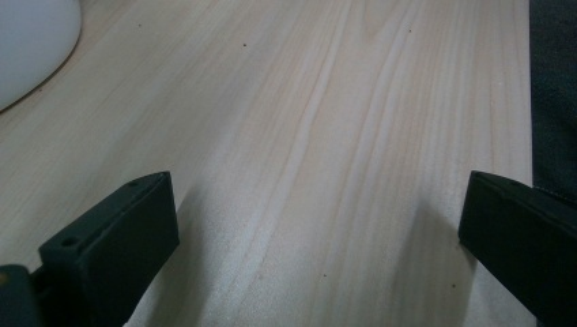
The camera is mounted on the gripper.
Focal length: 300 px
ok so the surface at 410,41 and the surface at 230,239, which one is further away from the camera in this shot The surface at 410,41.
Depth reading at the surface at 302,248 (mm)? 96mm.
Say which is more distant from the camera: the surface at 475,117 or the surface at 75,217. The surface at 475,117.
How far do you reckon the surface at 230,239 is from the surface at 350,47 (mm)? 102mm.
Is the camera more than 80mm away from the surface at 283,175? Yes.
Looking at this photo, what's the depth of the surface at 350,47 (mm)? 139mm.
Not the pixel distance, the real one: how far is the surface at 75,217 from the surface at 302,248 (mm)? 77mm.
